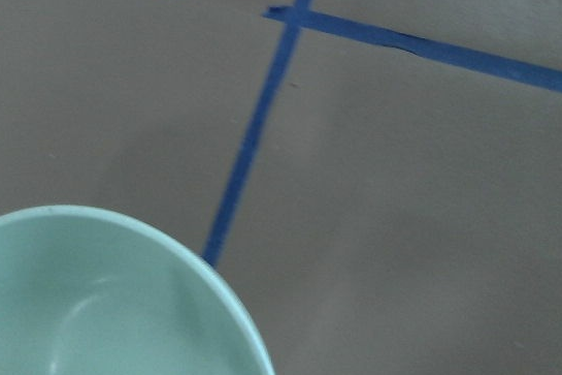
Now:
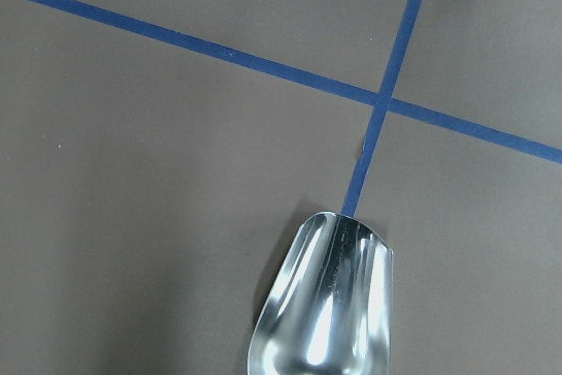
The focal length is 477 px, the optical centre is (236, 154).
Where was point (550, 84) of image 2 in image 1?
out of view
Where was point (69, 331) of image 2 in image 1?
out of view
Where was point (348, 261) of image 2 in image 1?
out of view
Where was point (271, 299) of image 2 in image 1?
out of view
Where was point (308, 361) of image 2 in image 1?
out of view
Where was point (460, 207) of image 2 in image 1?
out of view
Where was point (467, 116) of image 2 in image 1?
out of view
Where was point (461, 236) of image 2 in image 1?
out of view
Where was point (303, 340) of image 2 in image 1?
out of view
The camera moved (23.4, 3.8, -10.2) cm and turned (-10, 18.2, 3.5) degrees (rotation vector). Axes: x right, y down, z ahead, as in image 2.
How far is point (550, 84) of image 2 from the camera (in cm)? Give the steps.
Match in image 1: out of view, so can't triangulate
Depth by eye ≈ 35.8 cm
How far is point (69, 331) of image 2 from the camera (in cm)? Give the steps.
Match in image 1: out of view, so can't triangulate
Depth by eye ≈ 35.7 cm
